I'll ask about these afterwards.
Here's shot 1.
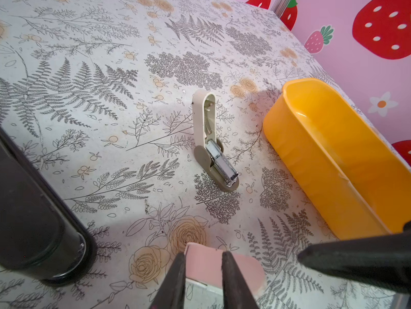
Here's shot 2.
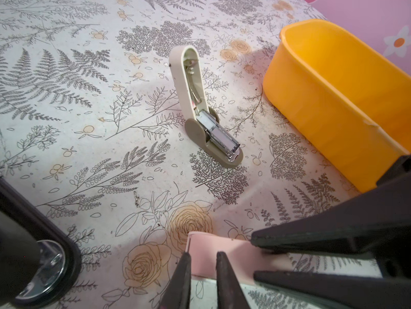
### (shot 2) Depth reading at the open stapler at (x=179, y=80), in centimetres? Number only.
15

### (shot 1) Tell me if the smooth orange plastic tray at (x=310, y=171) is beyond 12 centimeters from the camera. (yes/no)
yes

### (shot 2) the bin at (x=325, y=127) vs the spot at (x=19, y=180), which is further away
bin at (x=325, y=127)

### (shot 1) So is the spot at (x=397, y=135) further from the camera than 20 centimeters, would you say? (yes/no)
yes

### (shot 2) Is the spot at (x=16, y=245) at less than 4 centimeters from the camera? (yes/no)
no

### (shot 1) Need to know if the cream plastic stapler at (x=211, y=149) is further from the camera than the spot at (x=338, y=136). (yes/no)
no

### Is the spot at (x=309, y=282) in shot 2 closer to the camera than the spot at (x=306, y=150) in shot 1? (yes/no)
yes

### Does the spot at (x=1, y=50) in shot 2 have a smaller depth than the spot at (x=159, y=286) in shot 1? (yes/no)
no

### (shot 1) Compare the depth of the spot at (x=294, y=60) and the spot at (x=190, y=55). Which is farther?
spot at (x=294, y=60)

